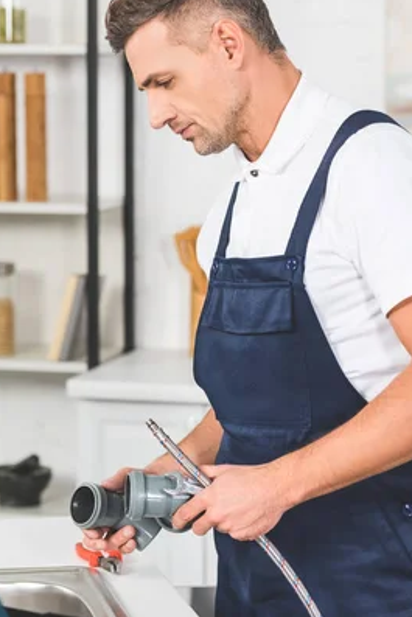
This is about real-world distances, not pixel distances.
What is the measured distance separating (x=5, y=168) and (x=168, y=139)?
1.61 feet

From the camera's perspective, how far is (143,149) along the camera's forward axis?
4.06 metres

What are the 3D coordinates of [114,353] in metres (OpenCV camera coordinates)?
(-0.27, 0.13, 4.02)

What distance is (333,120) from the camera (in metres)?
1.96

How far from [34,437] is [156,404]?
849mm

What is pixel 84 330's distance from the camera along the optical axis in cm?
398

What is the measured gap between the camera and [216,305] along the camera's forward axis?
6.72ft

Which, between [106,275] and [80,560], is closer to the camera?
[80,560]

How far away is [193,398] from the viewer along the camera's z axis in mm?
3477

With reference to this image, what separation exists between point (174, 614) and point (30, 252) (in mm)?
2455

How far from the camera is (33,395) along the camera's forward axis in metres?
4.26

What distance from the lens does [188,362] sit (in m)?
3.85

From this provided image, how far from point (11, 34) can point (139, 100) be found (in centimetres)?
42

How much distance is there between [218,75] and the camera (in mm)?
1941

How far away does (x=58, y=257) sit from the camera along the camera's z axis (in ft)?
13.8

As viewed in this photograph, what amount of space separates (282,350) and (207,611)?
0.71 m

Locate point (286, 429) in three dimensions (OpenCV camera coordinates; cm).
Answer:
(12, 18, 195)

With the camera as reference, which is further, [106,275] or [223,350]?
[106,275]

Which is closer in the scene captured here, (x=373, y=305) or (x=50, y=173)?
(x=373, y=305)

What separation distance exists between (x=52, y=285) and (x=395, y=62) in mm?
1253

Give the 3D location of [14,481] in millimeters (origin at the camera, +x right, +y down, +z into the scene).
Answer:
(-561, 506, 3945)
